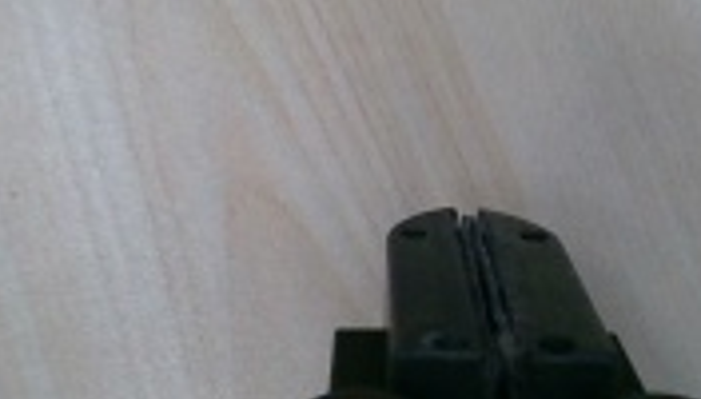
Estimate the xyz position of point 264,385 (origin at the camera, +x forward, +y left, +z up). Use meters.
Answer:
(0.126, 0.012, -0.027)

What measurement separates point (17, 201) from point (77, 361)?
0.084ft

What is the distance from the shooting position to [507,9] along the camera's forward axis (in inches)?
4.99

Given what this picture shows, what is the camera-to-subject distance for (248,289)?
12.7cm

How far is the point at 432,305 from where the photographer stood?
8.2cm

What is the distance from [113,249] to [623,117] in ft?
0.25

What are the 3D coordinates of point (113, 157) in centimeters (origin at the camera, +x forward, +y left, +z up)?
(13.1, 3.5, 0.6)

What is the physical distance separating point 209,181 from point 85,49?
28mm

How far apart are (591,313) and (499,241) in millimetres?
16

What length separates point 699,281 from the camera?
121 mm

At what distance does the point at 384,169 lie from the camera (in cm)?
12.7

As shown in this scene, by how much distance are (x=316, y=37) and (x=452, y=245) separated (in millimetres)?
49

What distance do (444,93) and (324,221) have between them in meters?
0.03

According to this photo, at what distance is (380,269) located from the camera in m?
0.13

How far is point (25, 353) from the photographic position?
0.425 ft

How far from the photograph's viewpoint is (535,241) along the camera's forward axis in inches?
3.69

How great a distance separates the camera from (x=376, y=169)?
0.13 meters

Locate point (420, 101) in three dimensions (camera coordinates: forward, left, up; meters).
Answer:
(0.127, -0.010, 0.014)
